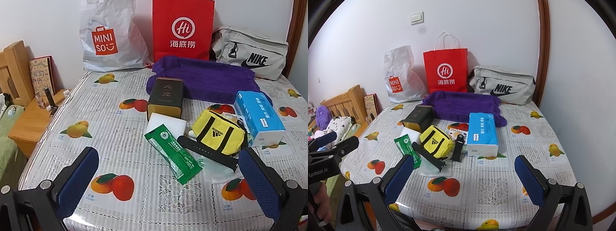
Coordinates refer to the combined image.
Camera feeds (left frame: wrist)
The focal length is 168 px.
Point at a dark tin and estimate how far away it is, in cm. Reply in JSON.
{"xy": [166, 99], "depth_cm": 38.7}
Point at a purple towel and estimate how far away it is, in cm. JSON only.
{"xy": [205, 79], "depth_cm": 58.8}
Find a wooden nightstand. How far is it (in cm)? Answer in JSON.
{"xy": [33, 118], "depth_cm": 61.1}
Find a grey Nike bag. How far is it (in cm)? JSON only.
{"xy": [251, 53], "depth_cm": 59.1}
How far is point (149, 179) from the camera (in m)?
0.29
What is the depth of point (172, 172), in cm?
30.5
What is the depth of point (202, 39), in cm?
60.6
